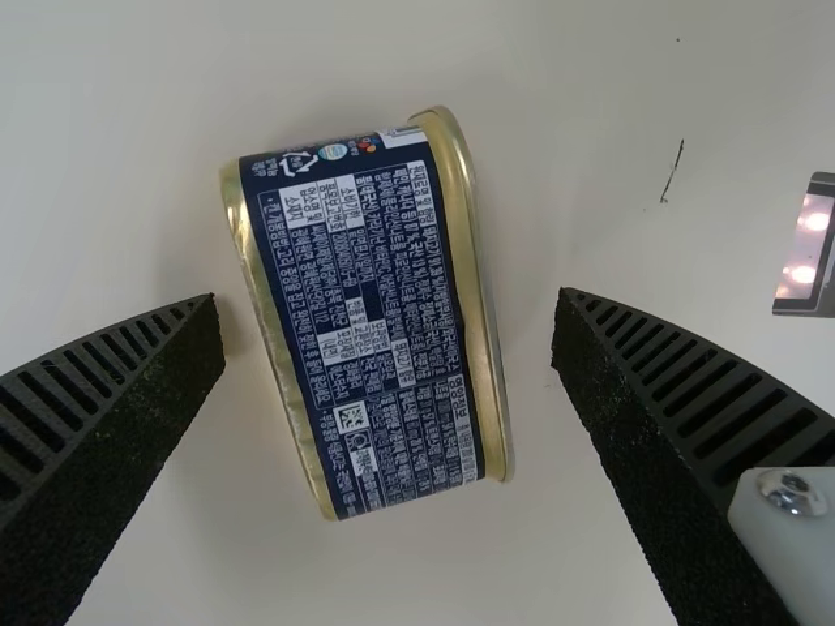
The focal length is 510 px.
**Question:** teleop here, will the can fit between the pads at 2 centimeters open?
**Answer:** nope

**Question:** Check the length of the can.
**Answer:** 8.8 centimeters

